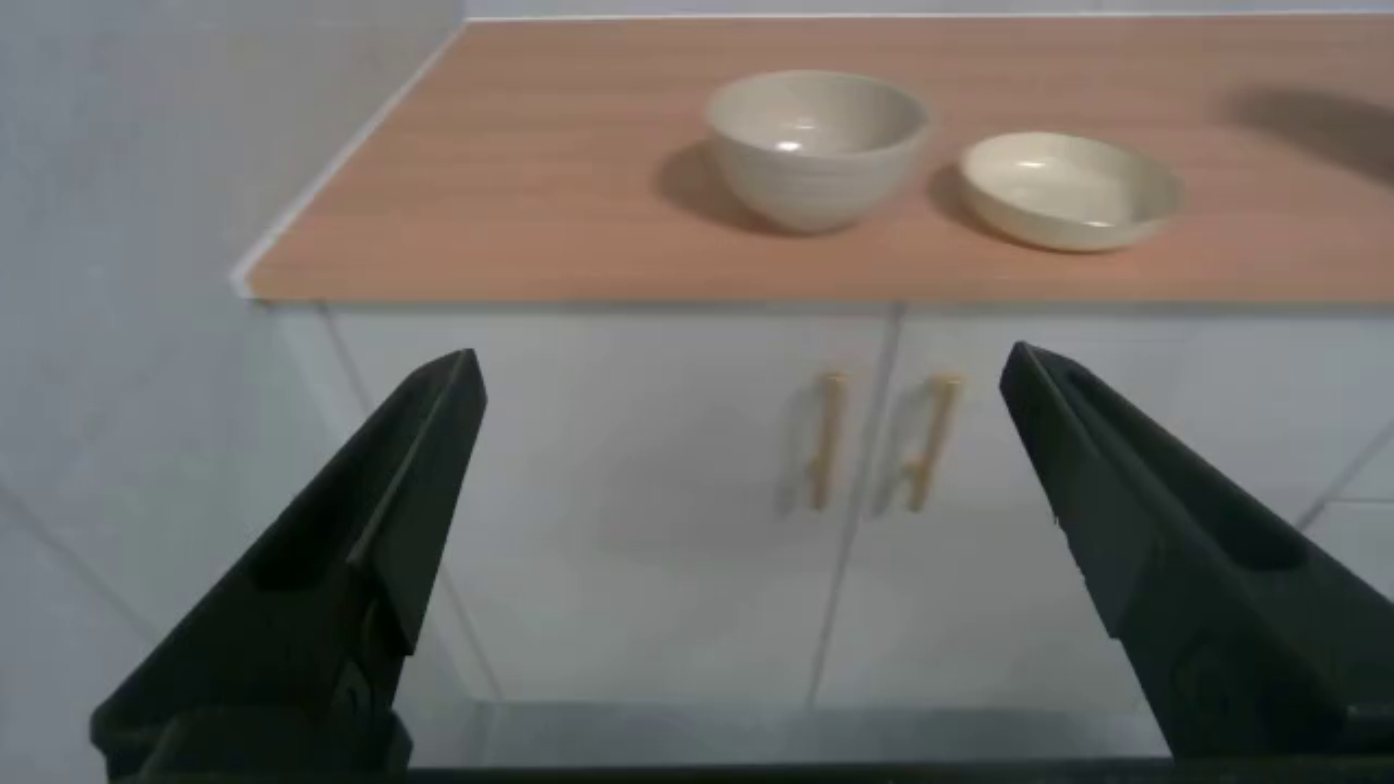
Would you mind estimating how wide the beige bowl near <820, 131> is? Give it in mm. Somewhere near 118 mm.
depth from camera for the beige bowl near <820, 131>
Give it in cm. 50.5 cm, roughly.
